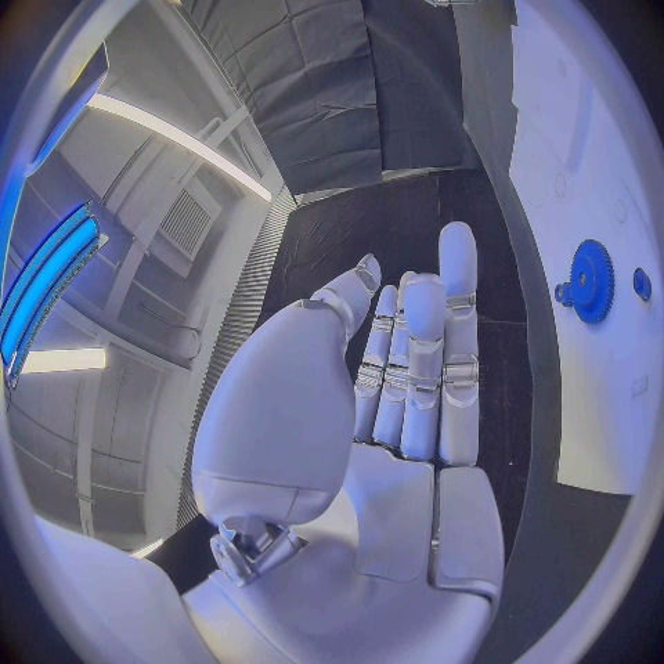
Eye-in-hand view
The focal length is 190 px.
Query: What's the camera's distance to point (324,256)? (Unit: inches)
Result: 41 in
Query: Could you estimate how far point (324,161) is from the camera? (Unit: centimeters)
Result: 94 cm
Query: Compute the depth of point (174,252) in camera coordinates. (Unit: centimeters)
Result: 122 cm
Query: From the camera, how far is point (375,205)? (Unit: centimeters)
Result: 98 cm
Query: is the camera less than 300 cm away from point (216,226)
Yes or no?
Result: Yes
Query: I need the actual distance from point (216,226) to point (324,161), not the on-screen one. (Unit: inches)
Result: 48 in
